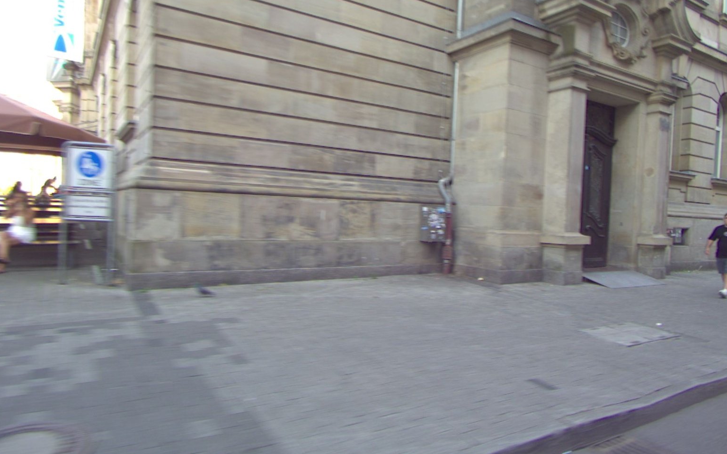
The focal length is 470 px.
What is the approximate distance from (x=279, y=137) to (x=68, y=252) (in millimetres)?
4096

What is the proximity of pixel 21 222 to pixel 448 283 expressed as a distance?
750 centimetres

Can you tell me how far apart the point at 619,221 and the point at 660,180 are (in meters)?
2.25

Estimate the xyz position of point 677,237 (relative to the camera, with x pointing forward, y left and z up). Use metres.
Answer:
(14.46, -9.29, -0.30)

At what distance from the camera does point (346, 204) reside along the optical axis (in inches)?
349

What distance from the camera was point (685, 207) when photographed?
1504cm

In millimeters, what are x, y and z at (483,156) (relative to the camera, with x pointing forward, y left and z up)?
(9690, -2444, 1387)

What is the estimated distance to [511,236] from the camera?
9595 millimetres

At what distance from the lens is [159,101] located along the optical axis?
7157 mm

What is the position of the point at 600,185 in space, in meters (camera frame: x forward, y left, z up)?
(12.00, -5.88, 1.01)

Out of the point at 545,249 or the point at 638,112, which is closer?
the point at 545,249

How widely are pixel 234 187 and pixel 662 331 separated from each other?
6.60m

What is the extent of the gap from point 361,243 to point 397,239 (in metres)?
0.91

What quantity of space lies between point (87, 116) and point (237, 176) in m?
16.2

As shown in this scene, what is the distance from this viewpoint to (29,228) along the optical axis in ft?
24.7

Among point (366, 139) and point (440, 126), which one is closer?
point (366, 139)

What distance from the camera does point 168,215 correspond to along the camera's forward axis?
7068mm

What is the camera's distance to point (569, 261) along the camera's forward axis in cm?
983

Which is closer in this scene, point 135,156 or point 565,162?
point 135,156

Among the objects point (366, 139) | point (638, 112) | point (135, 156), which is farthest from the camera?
point (638, 112)

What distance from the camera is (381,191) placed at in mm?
9521

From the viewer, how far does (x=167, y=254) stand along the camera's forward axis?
7.07 m

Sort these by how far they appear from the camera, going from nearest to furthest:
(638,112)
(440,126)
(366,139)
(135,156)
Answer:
(135,156), (366,139), (440,126), (638,112)
